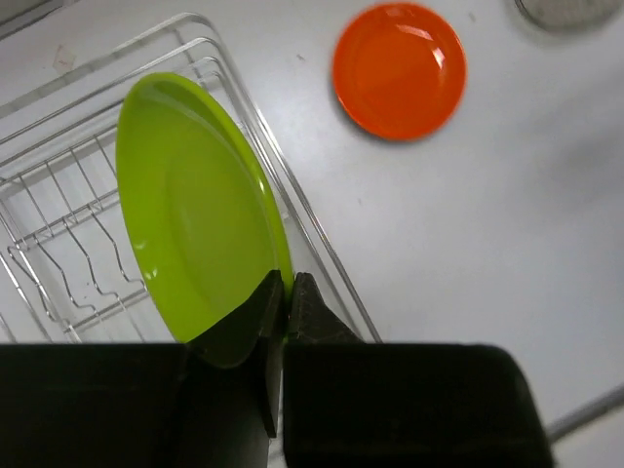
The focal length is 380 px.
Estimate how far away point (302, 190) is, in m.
0.439
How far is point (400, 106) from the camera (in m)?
0.433
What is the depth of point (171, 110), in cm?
18.4
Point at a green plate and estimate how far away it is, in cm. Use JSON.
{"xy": [202, 218], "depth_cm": 20.9}
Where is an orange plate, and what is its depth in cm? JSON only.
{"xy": [400, 60], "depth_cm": 43.1}
